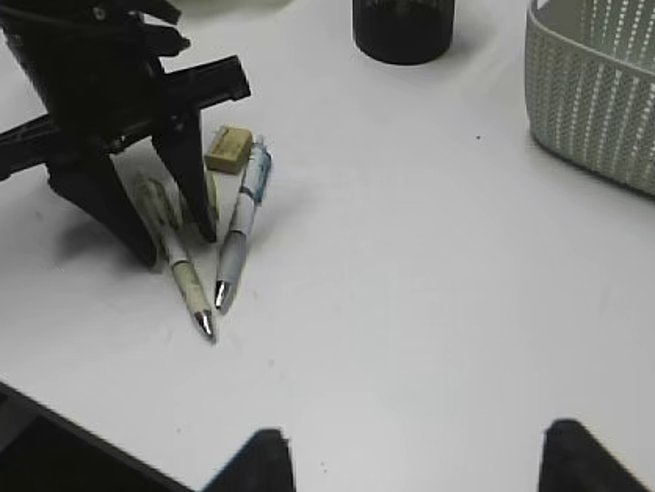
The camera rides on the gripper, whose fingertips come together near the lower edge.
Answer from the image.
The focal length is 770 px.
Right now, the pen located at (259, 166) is 40 cm from the gripper tips.
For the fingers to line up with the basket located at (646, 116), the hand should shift 14 cm right.
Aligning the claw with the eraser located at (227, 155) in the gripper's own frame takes 11 cm left and 4 cm down.
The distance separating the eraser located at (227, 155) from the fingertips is 41 cm.
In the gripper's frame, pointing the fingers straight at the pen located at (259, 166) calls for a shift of 9 cm left and 4 cm down.
